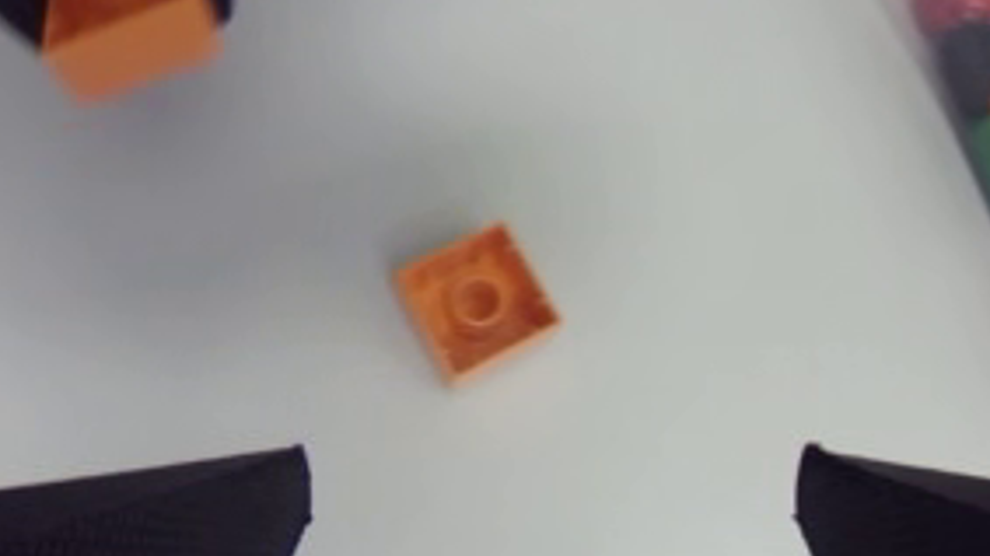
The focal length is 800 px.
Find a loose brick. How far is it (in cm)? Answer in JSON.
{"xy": [481, 302], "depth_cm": 20.6}
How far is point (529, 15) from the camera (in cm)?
25.4
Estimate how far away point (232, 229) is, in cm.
21.4
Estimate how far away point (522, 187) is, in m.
0.234
